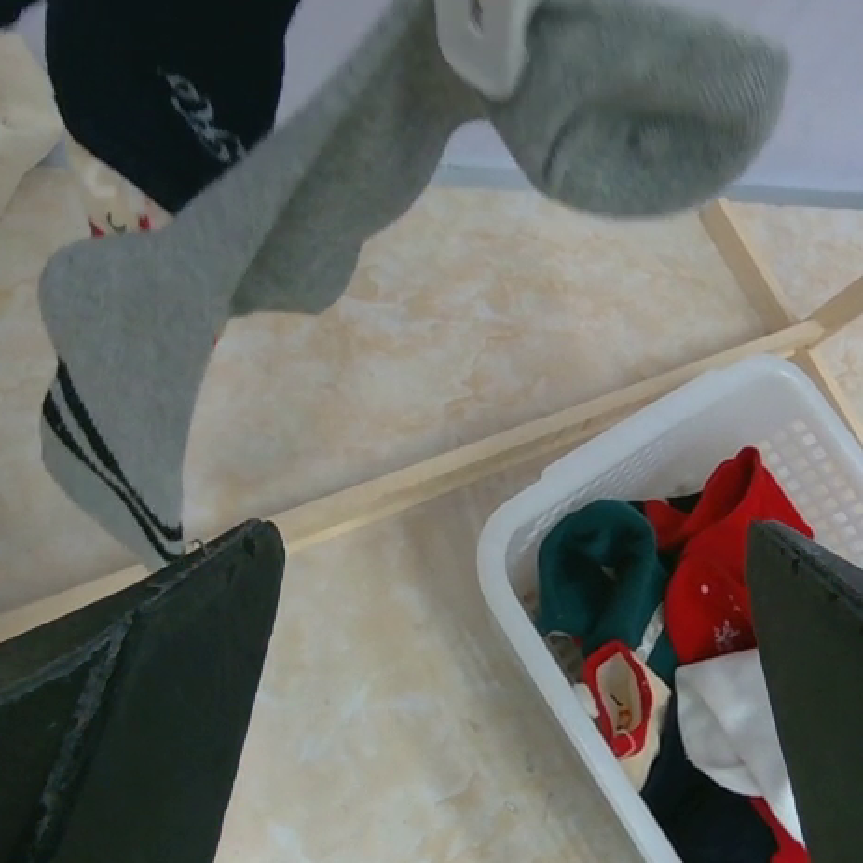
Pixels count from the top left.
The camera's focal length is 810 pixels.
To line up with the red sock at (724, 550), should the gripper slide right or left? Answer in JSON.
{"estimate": "right"}
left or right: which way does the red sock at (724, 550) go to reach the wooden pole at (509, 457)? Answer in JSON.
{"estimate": "left"}
